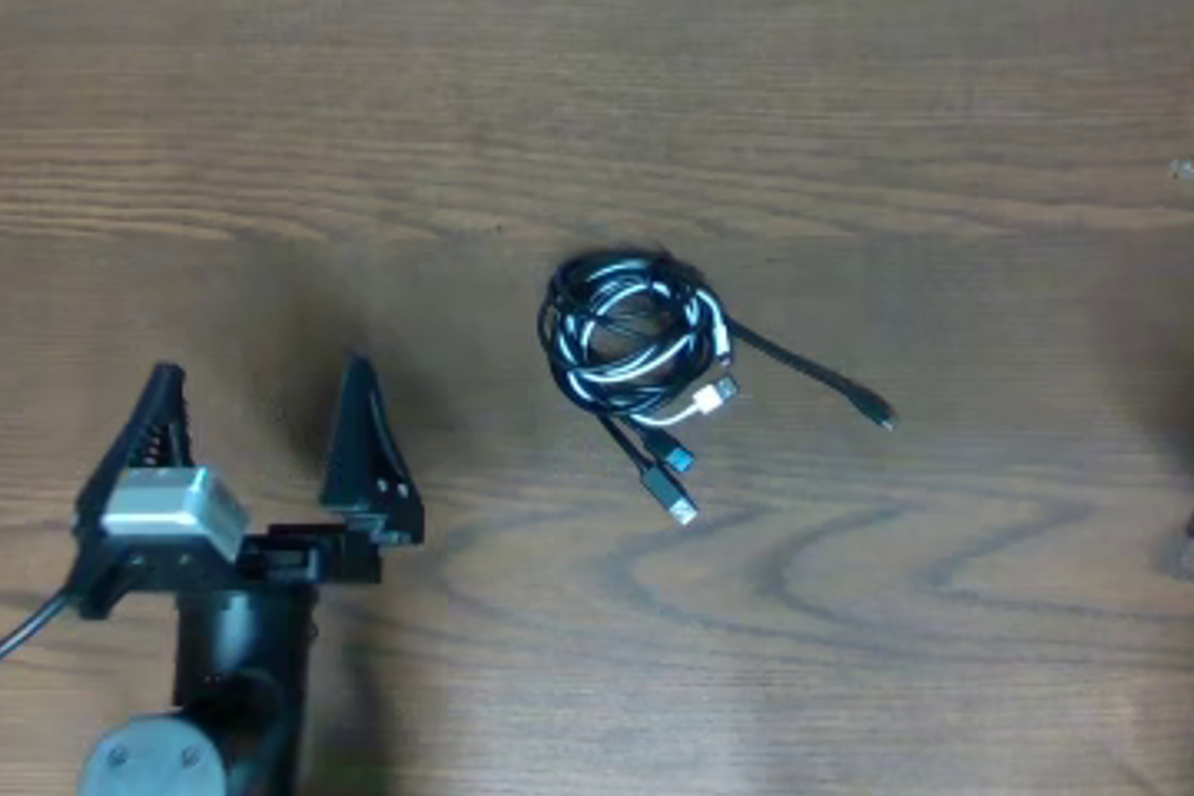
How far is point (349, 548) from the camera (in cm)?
67.6
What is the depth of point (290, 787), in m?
0.647
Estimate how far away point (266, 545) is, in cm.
67.1
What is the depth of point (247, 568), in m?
0.639
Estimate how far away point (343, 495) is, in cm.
63.6
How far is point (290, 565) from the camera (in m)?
0.641
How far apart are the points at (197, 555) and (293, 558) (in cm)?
4.1
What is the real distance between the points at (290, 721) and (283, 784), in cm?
2.6
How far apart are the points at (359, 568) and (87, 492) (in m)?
0.122
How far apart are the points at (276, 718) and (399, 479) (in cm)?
11.5
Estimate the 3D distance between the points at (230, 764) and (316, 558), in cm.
9.5
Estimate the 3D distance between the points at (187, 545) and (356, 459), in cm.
8.1
